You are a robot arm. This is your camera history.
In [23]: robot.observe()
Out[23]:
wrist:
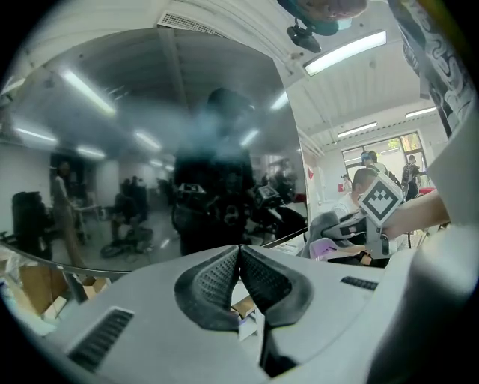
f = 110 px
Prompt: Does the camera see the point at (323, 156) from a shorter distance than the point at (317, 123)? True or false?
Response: False

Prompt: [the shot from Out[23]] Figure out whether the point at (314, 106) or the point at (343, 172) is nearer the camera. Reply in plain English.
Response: Depth-wise, of the point at (343, 172) and the point at (314, 106), the nearer is the point at (314, 106).

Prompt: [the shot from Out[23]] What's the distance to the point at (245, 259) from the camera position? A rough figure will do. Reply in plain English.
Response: The point at (245, 259) is at a depth of 0.1 m.

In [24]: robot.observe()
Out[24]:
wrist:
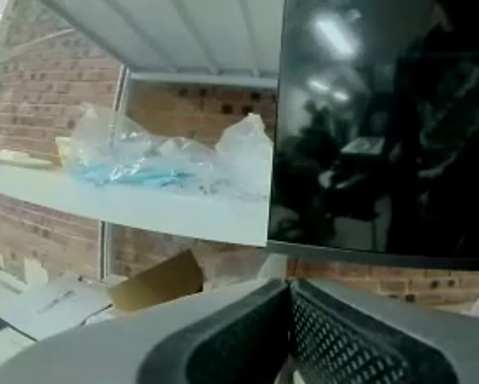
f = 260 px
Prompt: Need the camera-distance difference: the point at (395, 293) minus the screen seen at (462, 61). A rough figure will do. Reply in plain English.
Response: The front-to-back separation from the screen seen at (462, 61) back to the point at (395, 293) is 0.8 m.

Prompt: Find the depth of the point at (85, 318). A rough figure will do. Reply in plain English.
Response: From the viewpoint of this photo, the point at (85, 318) is 0.6 m away.

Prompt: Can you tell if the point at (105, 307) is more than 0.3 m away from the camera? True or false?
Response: True

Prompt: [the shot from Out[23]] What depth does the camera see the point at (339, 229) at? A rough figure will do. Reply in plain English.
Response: From the lens, the point at (339, 229) is about 0.2 m away.

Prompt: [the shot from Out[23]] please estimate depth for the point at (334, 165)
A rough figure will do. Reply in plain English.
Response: The point at (334, 165) is at a depth of 3.2 m.

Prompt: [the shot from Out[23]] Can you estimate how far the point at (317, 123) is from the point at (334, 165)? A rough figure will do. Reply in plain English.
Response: The real-world distance between the point at (334, 165) and the point at (317, 123) is approximately 1.6 m.

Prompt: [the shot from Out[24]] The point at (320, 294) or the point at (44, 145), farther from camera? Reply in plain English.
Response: Given the point at (320, 294) and the point at (44, 145), the farther one from the lens is the point at (44, 145).

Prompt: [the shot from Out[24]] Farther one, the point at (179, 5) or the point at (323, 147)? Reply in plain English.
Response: Ranking the point at (179, 5) and the point at (323, 147) by depth, the farther comes out as the point at (179, 5).

